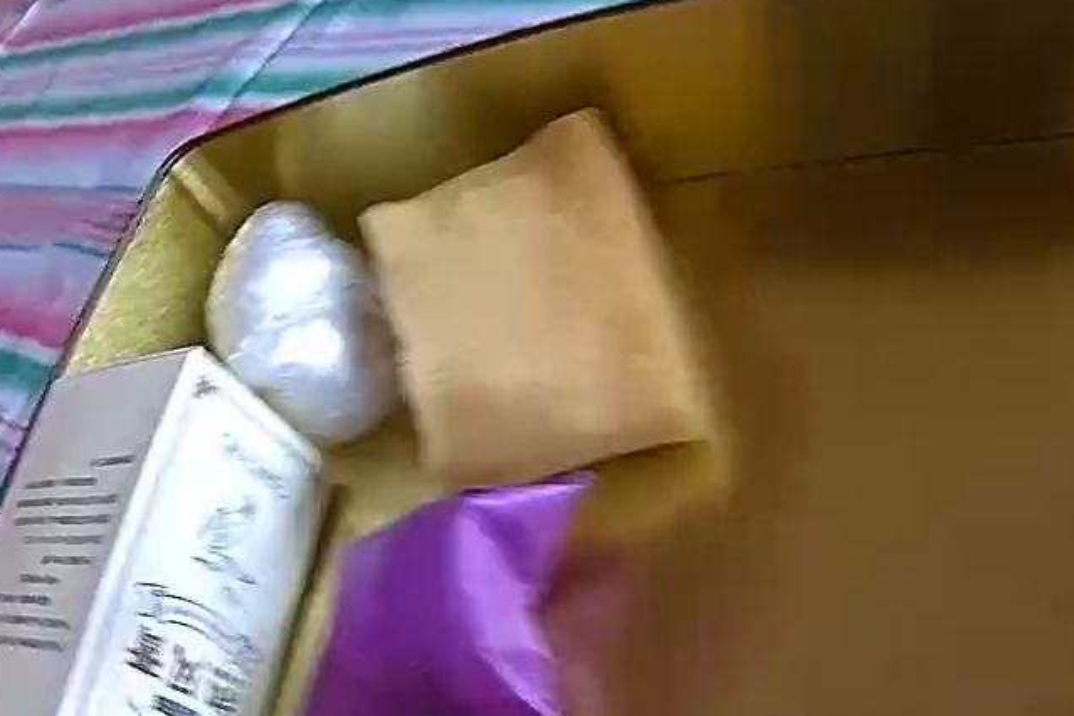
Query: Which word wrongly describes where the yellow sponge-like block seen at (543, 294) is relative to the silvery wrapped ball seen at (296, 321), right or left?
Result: left
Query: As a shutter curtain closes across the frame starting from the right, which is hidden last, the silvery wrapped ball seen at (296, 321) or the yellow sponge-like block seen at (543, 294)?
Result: the silvery wrapped ball
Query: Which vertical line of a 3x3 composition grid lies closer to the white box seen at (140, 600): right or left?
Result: left
